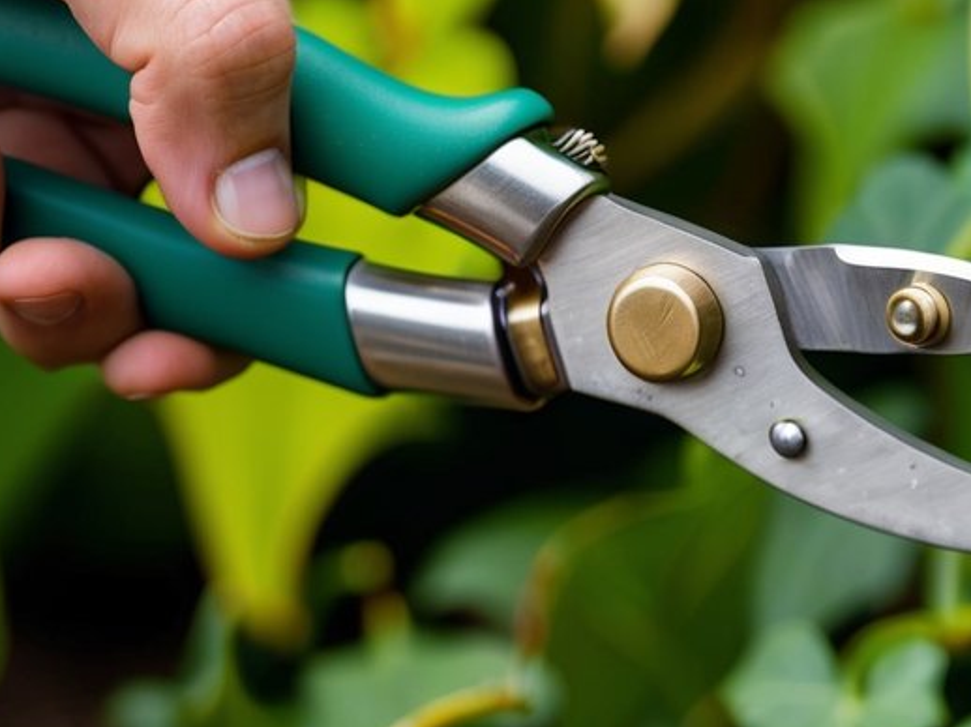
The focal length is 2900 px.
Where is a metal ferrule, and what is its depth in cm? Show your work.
Location: (433, 336)
Opposite edges: (343, 289), (540, 400)
Size in pixels = √((540 - 343)² + (400 - 289)²) = 226 px
Physical size ≈ 3.0 cm
Distance from the camera = focal length × physical size / size in pixels = 2900 × 3.0 / 226 = 38.5 cm
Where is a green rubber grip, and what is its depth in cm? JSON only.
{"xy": [165, 261], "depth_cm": 40.5}
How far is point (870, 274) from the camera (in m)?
0.379
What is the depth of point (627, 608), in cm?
51.9
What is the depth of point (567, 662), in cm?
51.9
